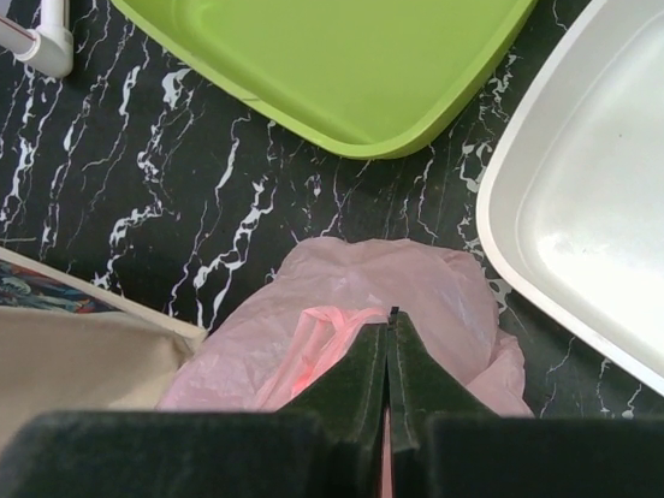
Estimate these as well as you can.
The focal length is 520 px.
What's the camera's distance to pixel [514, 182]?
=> 34.2 cm
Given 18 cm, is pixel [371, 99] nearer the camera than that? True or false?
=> false
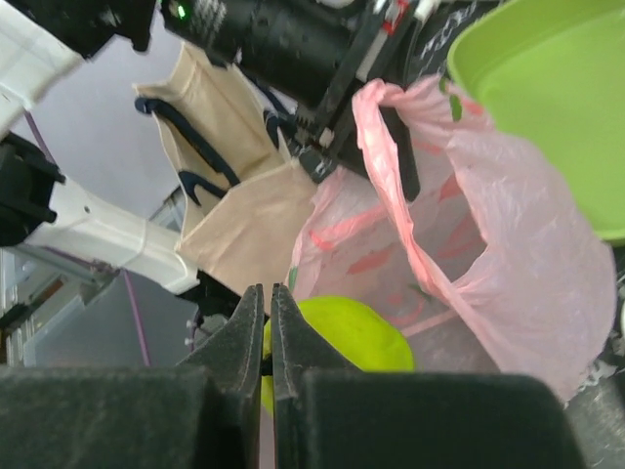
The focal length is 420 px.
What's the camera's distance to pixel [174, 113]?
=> 57.0 cm
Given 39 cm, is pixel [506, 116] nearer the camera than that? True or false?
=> false
